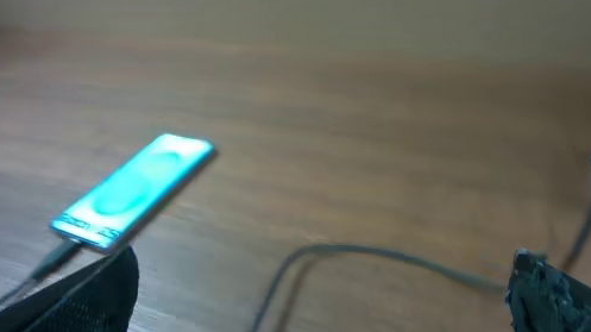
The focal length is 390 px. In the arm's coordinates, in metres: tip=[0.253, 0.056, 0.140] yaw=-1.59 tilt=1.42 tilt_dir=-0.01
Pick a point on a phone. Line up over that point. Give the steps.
Phone: at (102, 220)
Spot straight below the gripper: below the picture
Gap right in the picture: about -0.187 m
Gap up in the picture: about 0.159 m
Picture right, in the arm's axes = (cos(yaw), sin(yaw)) = (cos(-1.59), sin(-1.59)) = (-0.019, -1.000)
Picture up, in the arm's axes = (-sin(yaw), cos(yaw)) = (1.000, -0.019)
Move = gap right * picture right + gap up * picture up = -0.187 * (-0.019, -1.000) + 0.159 * (1.000, -0.019) = (0.163, 0.184) m
Target = tip + move = (0.253, 0.056) + (0.163, 0.184) = (0.416, 0.240) m
Distance to move = sqrt(0.163^2 + 0.184^2) = 0.246 m
Lined up before the move (within 0.02 m)? 0.246 >= 0.02, so no
